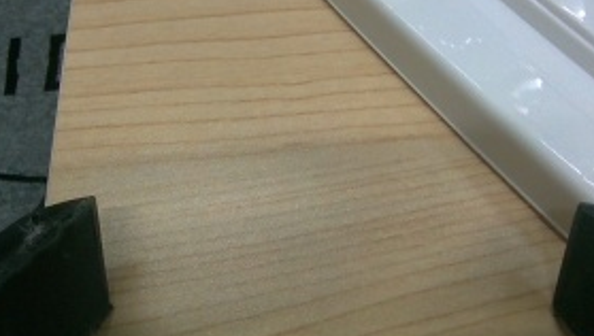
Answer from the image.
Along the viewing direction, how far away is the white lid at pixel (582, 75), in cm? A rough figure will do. I'd say 12 centimeters.
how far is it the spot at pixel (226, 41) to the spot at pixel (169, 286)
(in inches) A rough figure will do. Roughly 3 inches.
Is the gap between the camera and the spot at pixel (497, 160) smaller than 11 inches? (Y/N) Y
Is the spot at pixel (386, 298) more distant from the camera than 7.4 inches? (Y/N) N
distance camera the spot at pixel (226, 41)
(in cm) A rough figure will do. Maybe 13 centimeters.
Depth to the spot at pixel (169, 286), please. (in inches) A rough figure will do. Around 4 inches.
